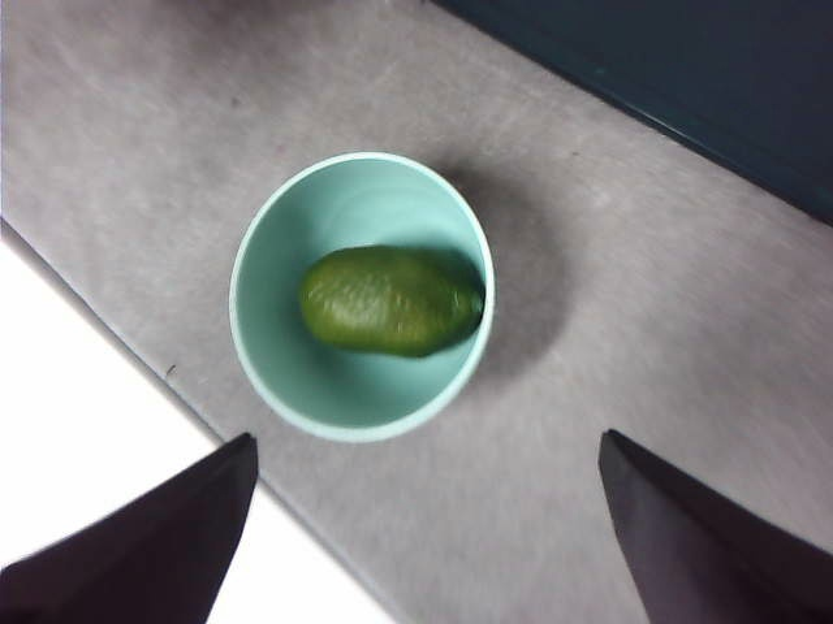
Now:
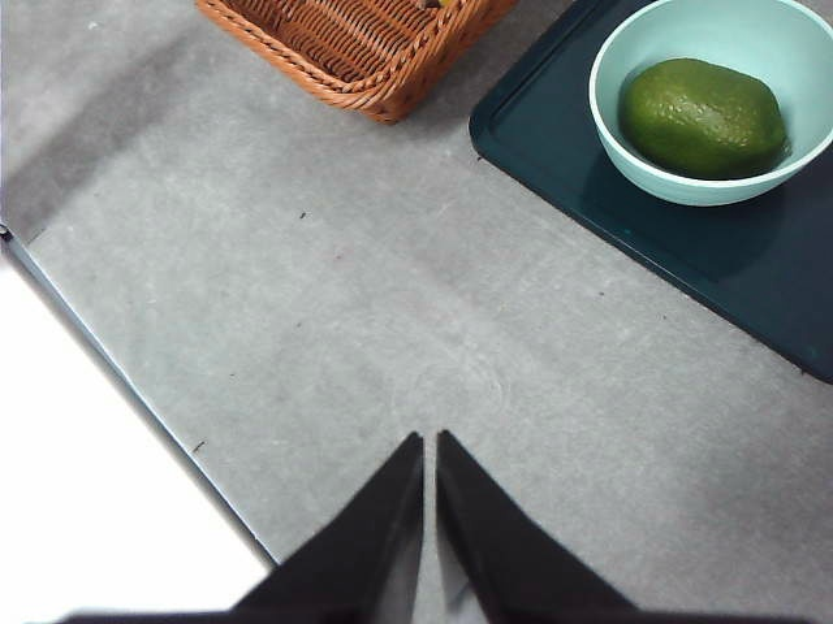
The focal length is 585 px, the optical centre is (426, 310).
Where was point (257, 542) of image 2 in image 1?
hidden
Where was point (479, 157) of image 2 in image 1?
[423, 1]
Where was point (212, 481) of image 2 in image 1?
[191, 401]
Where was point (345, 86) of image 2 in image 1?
out of view
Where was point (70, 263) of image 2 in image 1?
[14, 190]
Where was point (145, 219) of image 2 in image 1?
[75, 131]
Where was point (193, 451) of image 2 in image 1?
[167, 374]
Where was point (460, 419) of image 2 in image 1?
hidden
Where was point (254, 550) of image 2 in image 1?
hidden
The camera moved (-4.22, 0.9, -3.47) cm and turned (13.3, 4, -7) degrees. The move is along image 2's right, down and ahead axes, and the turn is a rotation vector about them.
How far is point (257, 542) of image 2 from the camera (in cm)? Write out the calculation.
Match in image 1: hidden, so can't triangulate
Estimated depth: about 32.2 cm
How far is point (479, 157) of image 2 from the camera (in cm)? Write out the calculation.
Match in image 1: (423, 1)
Lens distortion: small
With the camera's turn undone = (423, 1) rotated by (-13.3, -4, 7) degrees = (411, 157)
Disparity in x = 411 - 479 = -68 px
Pixels from centre = 411 - 426 = -15 px
Depth = (focal length * move right - pixels from centre * move ahead) / disparity = (585 * (-4.22) - (-15) * (-3.47)) / (-68) = (-2468.7 - 52.05) / (-68) = -2520.75 / (-68) = 37.1 cm
